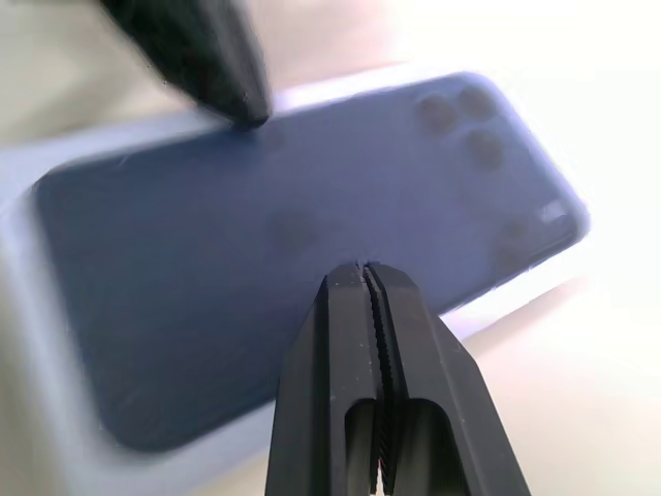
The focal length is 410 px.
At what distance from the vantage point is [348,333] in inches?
2.64

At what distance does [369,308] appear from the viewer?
74mm

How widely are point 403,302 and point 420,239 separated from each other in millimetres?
50

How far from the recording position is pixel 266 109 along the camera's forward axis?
11.8 cm

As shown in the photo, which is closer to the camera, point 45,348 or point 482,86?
point 45,348

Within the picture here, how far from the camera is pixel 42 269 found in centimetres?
9.0

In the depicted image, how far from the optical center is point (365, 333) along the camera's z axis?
0.067 m

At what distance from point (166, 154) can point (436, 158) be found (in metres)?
0.083

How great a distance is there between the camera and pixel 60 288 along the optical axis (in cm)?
8.9

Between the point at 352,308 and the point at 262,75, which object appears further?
the point at 262,75

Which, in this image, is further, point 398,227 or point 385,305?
point 398,227

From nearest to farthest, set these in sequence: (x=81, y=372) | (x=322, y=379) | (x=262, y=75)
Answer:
1. (x=322, y=379)
2. (x=81, y=372)
3. (x=262, y=75)

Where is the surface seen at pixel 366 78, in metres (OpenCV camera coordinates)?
(0.014, -0.059, 0.140)

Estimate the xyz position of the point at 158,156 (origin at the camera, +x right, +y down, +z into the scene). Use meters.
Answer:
(-0.044, -0.024, 0.108)

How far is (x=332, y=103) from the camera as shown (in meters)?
0.129

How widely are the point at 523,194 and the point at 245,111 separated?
94 millimetres

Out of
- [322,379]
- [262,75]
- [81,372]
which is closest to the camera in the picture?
[322,379]

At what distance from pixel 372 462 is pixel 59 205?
88 millimetres

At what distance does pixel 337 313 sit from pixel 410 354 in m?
0.015

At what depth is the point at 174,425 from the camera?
3.24 inches

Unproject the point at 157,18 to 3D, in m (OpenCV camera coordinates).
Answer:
(-0.042, -0.058, 0.102)

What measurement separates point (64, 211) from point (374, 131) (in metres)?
0.090

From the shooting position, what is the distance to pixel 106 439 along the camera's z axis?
0.082m
